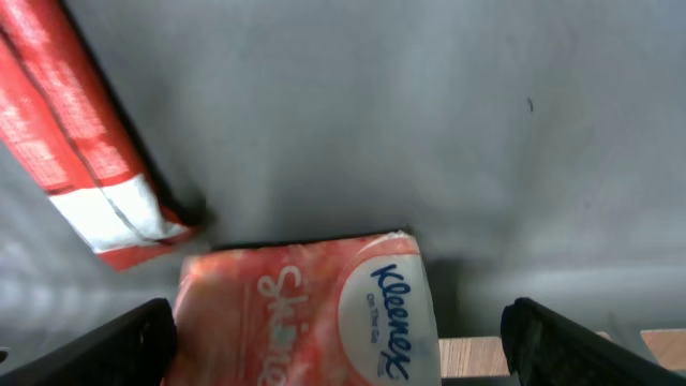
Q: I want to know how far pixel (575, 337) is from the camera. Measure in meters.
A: Approximately 0.071 meters.
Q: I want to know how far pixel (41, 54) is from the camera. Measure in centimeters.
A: Approximately 7.1 centimeters.
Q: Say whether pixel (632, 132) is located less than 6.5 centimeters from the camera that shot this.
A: No.
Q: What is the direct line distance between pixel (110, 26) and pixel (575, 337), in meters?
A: Approximately 0.121 meters.
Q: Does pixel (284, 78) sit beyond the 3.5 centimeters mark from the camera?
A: Yes.
